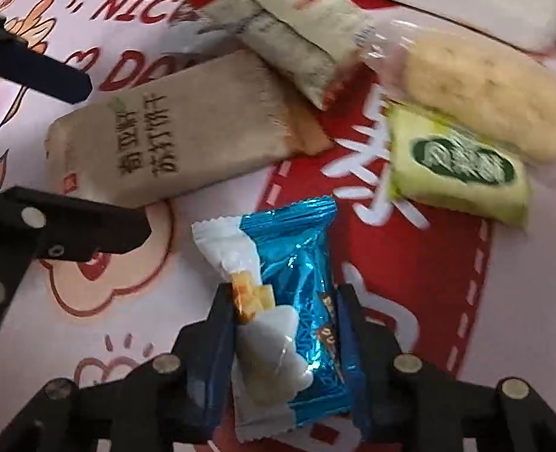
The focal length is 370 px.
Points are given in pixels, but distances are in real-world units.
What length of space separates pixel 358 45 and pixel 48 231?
14.5 centimetres

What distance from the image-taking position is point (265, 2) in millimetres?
146

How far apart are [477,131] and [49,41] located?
0.916 feet

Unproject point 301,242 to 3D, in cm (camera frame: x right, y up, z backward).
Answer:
(0.7, -0.5, -10.5)

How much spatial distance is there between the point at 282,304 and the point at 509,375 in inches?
3.86

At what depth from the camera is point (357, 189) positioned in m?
0.146

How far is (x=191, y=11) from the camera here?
17.6cm

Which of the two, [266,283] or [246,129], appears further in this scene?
[246,129]

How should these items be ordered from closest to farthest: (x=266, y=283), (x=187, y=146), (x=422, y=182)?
(x=266, y=283) → (x=422, y=182) → (x=187, y=146)

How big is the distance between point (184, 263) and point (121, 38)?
0.507 feet

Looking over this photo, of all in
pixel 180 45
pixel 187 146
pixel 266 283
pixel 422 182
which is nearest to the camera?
pixel 266 283

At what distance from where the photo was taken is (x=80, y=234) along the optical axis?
0.319ft

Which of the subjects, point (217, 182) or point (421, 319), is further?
point (217, 182)

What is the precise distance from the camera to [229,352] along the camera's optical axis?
3.45 inches

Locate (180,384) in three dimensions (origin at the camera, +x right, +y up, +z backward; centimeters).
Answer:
(-2.1, -3.5, -7.3)

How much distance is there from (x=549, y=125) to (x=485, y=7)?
9.2 cm

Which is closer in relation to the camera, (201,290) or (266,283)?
(266,283)

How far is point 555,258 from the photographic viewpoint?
126 millimetres

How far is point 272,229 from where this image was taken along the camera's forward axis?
4.31 inches

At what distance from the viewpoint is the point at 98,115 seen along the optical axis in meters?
0.154

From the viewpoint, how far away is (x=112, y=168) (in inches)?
5.71

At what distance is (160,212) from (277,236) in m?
0.066

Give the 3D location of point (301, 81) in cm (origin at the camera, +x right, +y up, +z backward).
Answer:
(1.0, 6.0, -14.4)
